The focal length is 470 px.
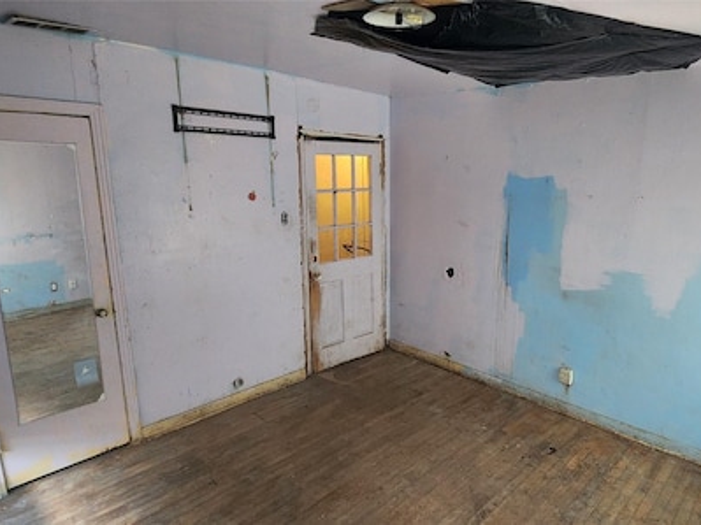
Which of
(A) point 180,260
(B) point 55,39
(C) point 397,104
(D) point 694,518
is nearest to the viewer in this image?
(D) point 694,518

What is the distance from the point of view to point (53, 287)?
2833 mm

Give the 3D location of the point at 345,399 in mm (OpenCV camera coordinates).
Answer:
(-20, 1025, 3538)

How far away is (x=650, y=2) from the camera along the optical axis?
151cm

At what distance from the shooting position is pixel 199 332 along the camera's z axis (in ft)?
10.8

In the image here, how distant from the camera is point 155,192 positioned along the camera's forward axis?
302cm

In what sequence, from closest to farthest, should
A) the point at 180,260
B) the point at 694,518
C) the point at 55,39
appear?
the point at 694,518 → the point at 55,39 → the point at 180,260

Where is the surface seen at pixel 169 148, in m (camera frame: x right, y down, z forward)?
(-1.07, -0.69, 3.02)

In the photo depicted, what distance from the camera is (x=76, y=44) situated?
2636 mm

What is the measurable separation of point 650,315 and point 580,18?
186 centimetres

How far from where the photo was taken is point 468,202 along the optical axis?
3.59 meters

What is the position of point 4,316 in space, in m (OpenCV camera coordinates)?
(-1.71, 0.27, 2.63)

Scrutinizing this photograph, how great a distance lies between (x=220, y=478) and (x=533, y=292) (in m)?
2.33

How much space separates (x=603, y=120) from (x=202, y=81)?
250 cm

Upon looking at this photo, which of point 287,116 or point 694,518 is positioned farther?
point 287,116

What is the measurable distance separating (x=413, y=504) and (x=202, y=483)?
1.16 m

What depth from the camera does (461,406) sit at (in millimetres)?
3341

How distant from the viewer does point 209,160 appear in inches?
125

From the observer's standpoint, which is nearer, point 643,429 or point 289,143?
point 643,429

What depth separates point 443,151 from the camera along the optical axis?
3.69 meters

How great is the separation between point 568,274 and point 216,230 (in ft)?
7.85

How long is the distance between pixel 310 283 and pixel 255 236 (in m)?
0.62

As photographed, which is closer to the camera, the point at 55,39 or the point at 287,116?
the point at 55,39
